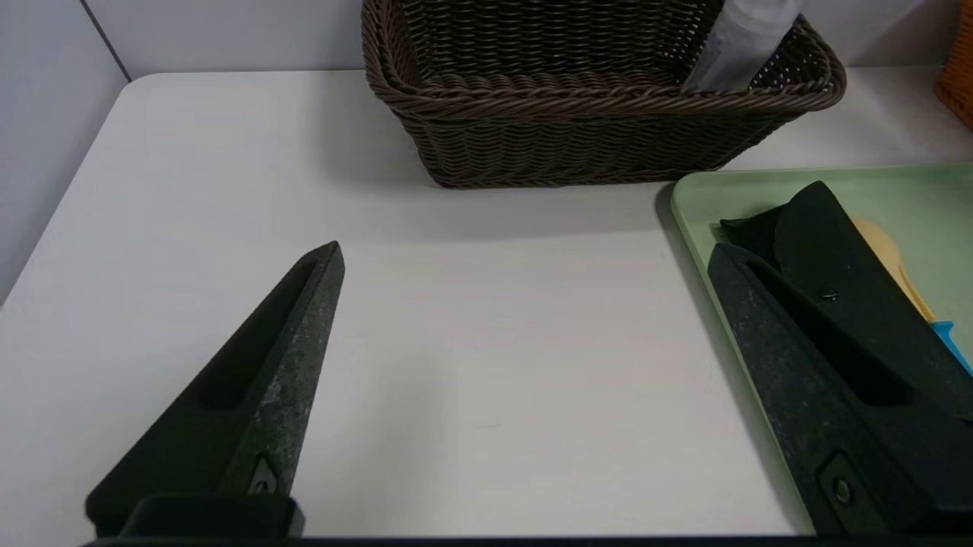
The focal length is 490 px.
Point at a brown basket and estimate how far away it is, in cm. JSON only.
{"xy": [467, 63], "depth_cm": 42.3}
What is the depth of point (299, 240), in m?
0.33
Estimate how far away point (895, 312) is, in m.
0.27
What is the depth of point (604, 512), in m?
0.24
